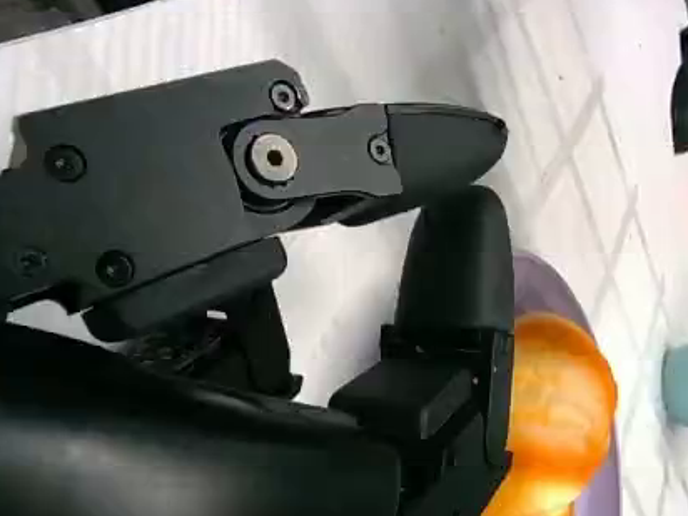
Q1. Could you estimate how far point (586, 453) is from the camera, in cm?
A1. 25.2

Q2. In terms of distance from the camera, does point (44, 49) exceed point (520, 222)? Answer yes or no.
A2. no

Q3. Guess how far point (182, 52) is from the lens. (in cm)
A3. 20.9

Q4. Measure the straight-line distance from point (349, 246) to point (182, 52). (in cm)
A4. 8.5

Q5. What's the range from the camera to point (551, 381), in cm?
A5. 25.6

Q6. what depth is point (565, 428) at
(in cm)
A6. 25.2

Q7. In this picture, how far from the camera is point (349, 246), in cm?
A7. 24.4

